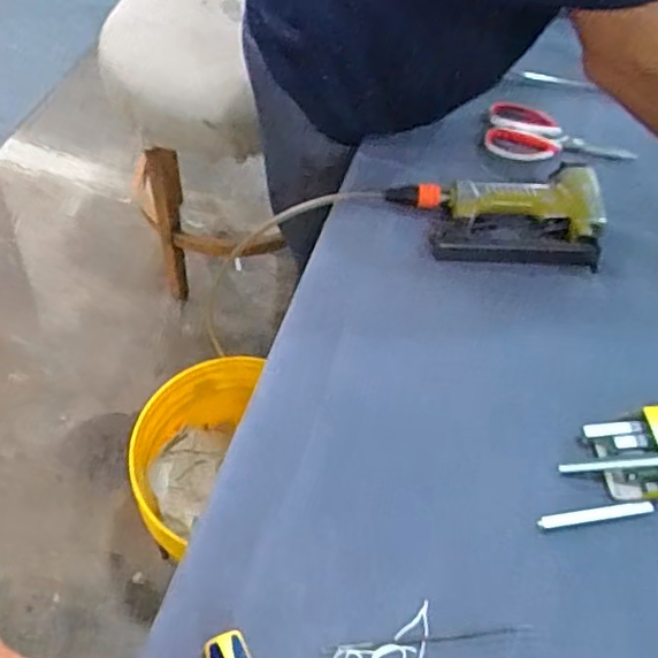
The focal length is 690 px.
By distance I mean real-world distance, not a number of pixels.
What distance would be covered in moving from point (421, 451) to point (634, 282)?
1.032 ft

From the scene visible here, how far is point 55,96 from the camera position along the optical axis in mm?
1966

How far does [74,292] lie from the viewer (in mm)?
1620

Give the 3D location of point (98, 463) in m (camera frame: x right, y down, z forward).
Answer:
(-0.459, 0.266, 1.374)

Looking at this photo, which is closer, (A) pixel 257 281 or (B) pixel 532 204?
(B) pixel 532 204

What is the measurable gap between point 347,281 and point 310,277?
0.132 ft

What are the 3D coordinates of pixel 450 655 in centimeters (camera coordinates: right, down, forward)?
(9.4, 25.1, 53.3)

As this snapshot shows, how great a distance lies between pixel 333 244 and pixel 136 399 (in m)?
0.852

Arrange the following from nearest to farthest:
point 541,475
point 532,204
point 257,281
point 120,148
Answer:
point 541,475
point 532,204
point 257,281
point 120,148

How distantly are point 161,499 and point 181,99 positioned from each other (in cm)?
67.8

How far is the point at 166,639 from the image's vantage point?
0.520m

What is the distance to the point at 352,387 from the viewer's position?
2.186 ft

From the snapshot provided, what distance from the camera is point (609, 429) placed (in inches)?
25.08

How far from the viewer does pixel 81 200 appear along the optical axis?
5.928 ft

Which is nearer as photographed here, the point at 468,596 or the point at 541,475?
the point at 468,596

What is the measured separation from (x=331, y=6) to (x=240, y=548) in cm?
56.9

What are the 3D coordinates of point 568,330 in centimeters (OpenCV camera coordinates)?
(24.6, 0.2, 70.8)

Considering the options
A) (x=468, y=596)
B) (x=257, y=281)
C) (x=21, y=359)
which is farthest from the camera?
(x=257, y=281)

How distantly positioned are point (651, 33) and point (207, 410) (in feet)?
2.947

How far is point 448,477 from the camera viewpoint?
62.2cm

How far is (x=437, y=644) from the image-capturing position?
0.535 meters

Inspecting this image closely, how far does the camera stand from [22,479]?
1337 millimetres

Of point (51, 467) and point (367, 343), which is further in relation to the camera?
point (51, 467)
